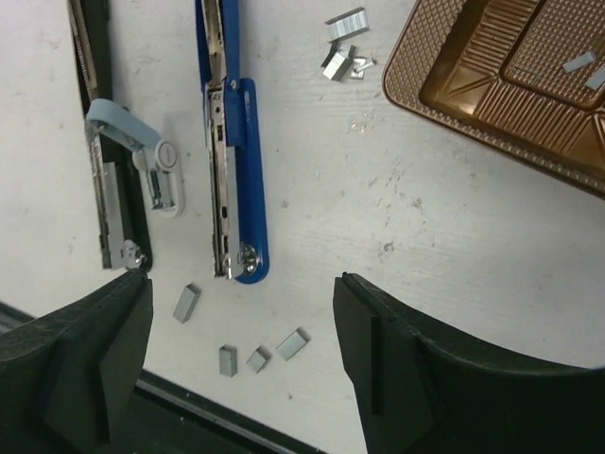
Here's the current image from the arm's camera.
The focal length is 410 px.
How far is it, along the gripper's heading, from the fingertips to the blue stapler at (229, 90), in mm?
Approx. 166 mm.
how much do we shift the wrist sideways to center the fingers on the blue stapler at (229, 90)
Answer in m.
Left 0.011 m.
